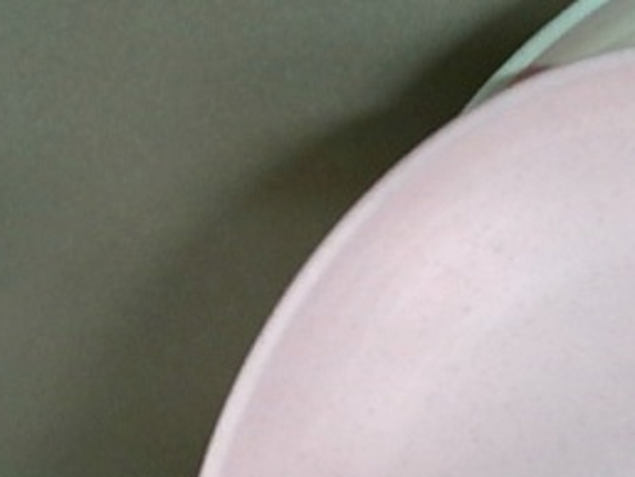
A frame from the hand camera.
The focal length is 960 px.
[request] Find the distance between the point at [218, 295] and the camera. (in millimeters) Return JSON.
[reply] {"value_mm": 193}
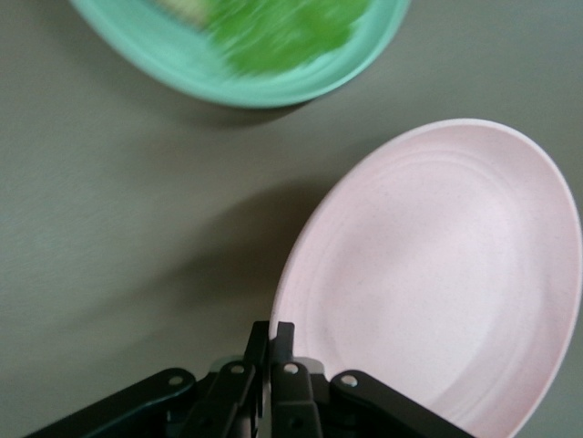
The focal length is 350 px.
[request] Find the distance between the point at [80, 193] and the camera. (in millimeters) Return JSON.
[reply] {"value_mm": 190}
